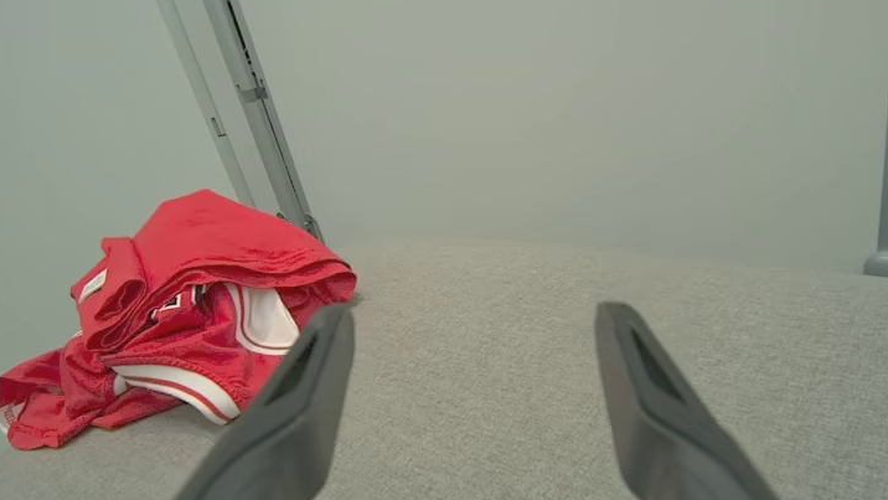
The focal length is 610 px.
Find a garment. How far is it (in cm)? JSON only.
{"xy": [201, 293], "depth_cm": 41.9}
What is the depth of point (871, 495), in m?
0.24
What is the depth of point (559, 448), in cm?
29.8
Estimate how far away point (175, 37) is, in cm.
103.4
